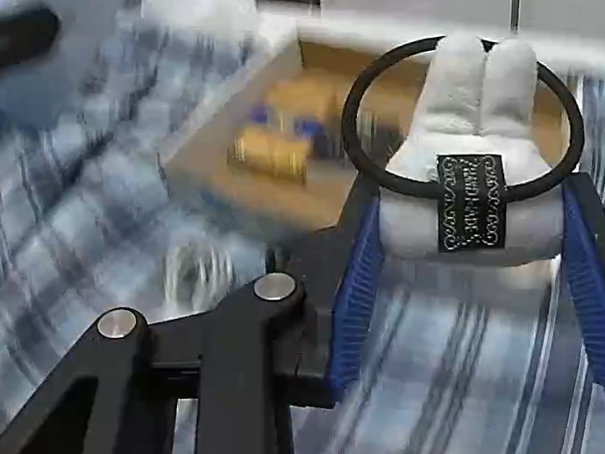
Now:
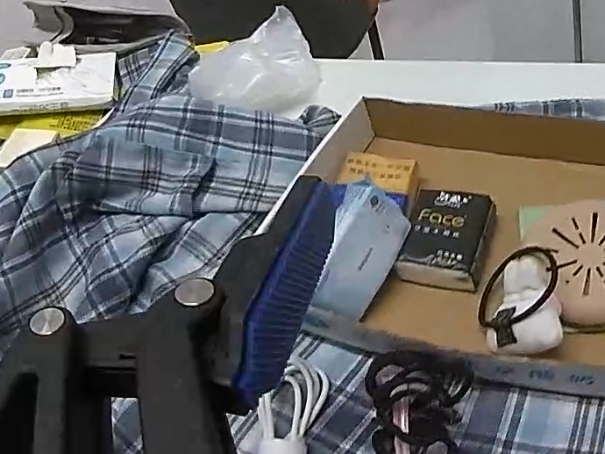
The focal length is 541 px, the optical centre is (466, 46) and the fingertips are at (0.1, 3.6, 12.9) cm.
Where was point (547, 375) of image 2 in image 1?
[430, 276]
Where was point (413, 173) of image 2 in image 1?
[331, 101]
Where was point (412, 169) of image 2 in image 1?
[331, 97]
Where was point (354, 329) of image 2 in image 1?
[260, 217]
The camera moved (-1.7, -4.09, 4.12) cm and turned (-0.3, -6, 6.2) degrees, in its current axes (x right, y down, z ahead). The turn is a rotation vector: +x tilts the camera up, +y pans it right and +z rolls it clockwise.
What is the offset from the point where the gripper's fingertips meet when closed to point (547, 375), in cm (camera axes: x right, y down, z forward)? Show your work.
Same point in image 1: (430, 276)
Lens distortion: too large to triangulate
Depth ≈ 22.0 cm
Right of the camera ≈ 3.8 cm
Down from the camera ≈ 15.6 cm
Offset = (right, down, depth) - fingertips = (3.8, 15.6, 22.0) - (0.1, 3.6, 12.9) = (3.7, 12.0, 9.1) cm
Is that point where the fingertips would close? no
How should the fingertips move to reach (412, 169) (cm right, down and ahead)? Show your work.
Same point in image 1: (331, 97)
Lens distortion: small
Without the rotation = (331, 97) rotated by (0.3, 6, -6.2) degrees = (396, 104)
Shift in y = 104 - 169 = -65 px
Pixels from centre = 104 - 46 = 58 px
Depth = (focal length · move down - pixels from centre · move ahead) / shift = (541 · (-4.09) - 58 · 4.12) / (-65) = (-2212.69 - 238.96) / (-65) = -2451.65 / (-65) = 37.7 cm
Right of the camera = (x - centre x) · depth / focal length = (412 - 466) · 37.7 / 541 = -3.8 cm
Down from the camera = (y - centre y) · depth / focal length = (169 - 46) · 37.7 / 541 = 8.6 cm
Offset = (right, down, depth) - fingertips = (-3.8, 8.6, 37.7) - (0.1, 3.6, 12.9) = (-3.9, 5.0, 24.8) cm
Is that point where the fingertips would close? no
